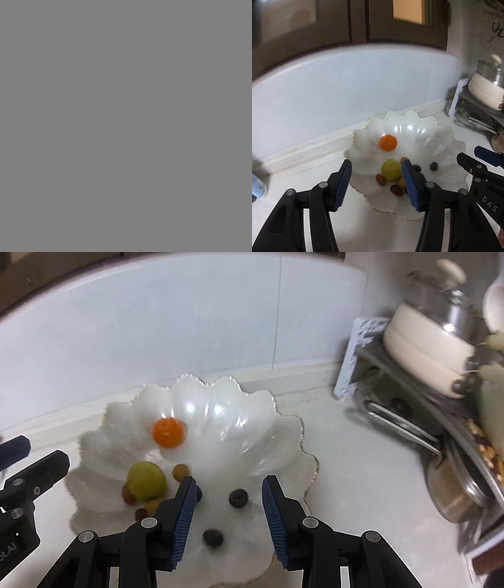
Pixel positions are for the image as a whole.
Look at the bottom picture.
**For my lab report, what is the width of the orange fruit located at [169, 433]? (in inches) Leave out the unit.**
1.9

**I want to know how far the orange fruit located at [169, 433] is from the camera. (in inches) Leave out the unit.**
11.5

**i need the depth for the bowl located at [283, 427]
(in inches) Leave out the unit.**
10.4

